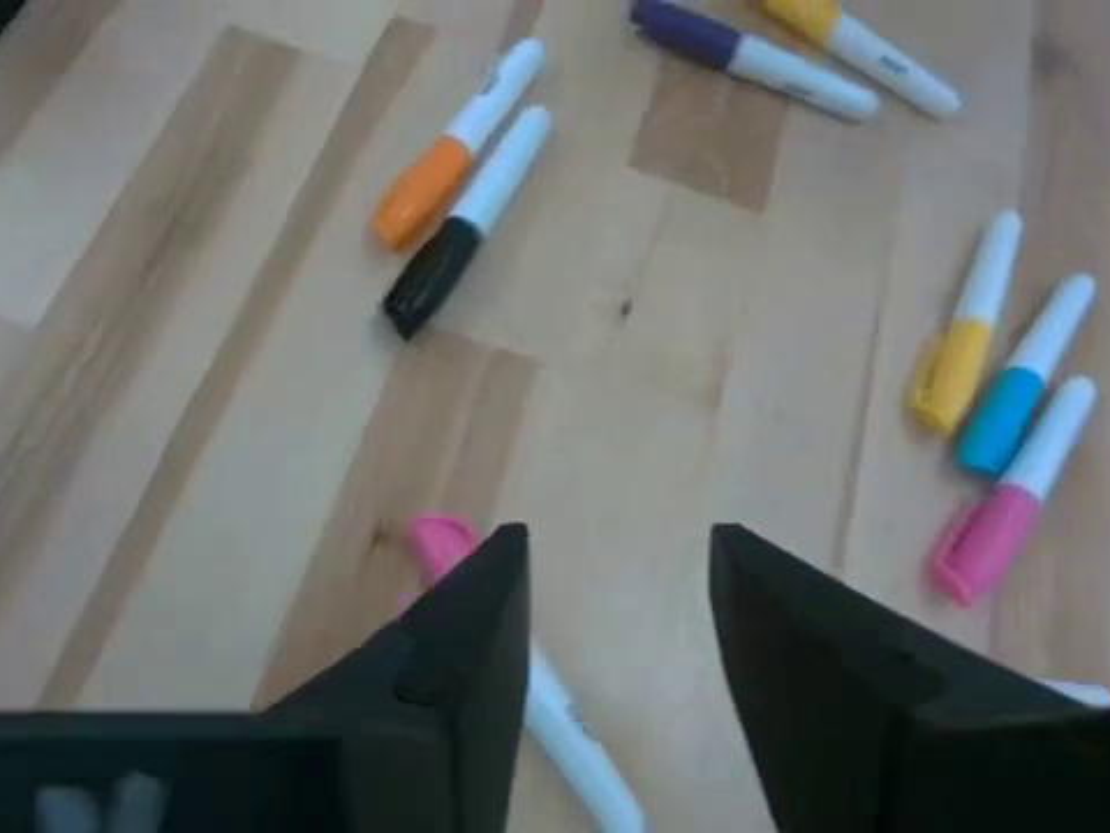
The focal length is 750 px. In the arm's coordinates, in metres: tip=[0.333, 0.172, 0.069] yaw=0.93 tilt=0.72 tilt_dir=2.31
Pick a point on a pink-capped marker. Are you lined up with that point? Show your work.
Pink-capped marker: pixel (990, 528)
Spot straight below the gripper: (536, 607)
Gap right in the image ≈ 0.125 m
Gap up in the image ≈ 0.022 m
Image right, in the arm's axes = (cos(yaw), sin(yaw)) = (cos(0.93), sin(0.93)) = (0.598, 0.802)
Image up, in the arm's axes = (-sin(yaw), cos(yaw)) = (-0.802, 0.598)
Move = gap right × image right + gap up × image up = 0.125 × (0.598, 0.802) + 0.022 × (-0.802, 0.598) = (0.057, 0.113) m
Goal = tip + move = (0.333, 0.172) + (0.057, 0.113) = (0.390, 0.285) m
Distance to move = √(0.057² + 0.113²) = 0.127 m
Lined up (within 0.02 m)? 0.127 ≥ 0.02, so no
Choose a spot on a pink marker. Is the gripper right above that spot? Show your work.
Pink marker: pixel (445, 540)
Spot straight below the gripper: (536, 607)
Gap right in the image ≈ -0.024 m
Gap up in the image ≈ 0.015 m
Image right, in the arm's axes = (cos(yaw), sin(yaw)) = (cos(0.93), sin(0.93)) = (0.598, 0.802)
Image up, in the arm's axes = (-sin(yaw), cos(yaw)) = (-0.802, 0.598)
Move = gap right × image right + gap up × image up = -0.024 × (0.598, 0.802) + 0.015 × (-0.802, 0.598) = (-0.026, -0.010) m
Goal = tip + move = (0.333, 0.172) + (-0.026, -0.010) = (0.307, 0.162) m
Distance to move = √((-0.026)² + (-0.010)²) = 0.028 m
Lined up (within 0.02 m)? 0.028 ≥ 0.02, so no
